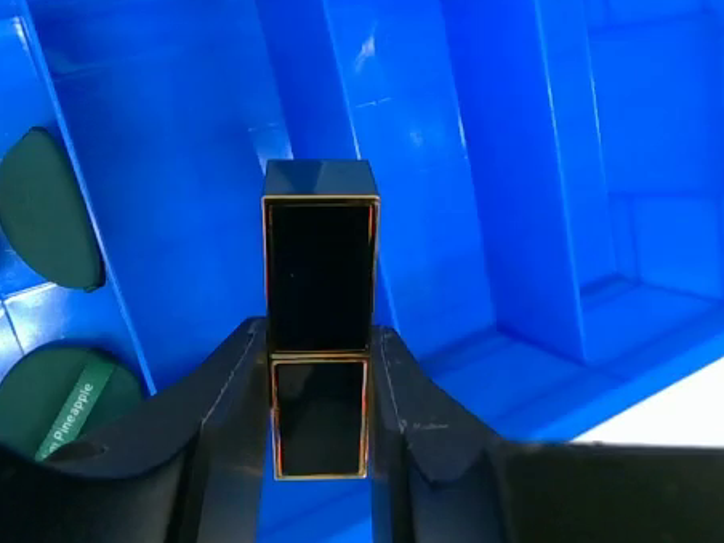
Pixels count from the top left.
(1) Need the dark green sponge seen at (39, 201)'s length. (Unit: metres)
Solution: ~0.05 metres.
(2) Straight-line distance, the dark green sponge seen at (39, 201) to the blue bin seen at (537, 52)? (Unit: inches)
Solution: ~7 inches.
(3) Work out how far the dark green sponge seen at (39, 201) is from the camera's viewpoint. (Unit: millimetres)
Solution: ~204 millimetres.
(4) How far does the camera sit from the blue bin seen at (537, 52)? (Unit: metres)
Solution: ~0.23 metres.
